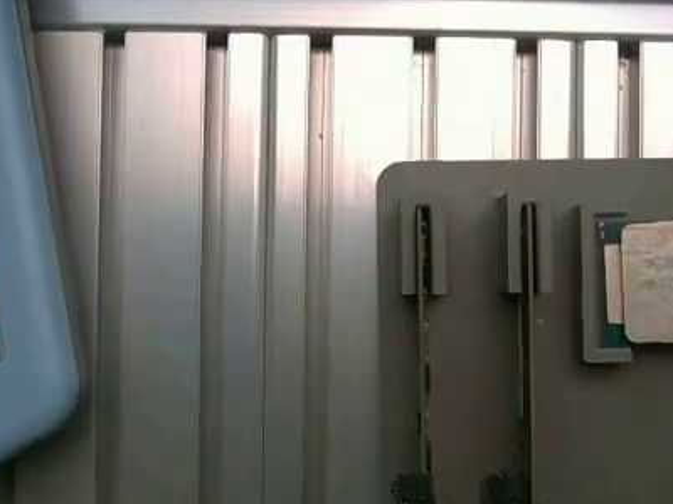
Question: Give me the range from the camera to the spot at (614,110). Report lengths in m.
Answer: Around 0.249 m

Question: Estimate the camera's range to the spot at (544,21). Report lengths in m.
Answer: Around 0.254 m

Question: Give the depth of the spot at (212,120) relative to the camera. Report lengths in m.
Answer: Around 0.267 m

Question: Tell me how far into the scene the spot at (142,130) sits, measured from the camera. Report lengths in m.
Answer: Around 0.266 m

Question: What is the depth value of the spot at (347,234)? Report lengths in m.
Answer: Around 0.255 m

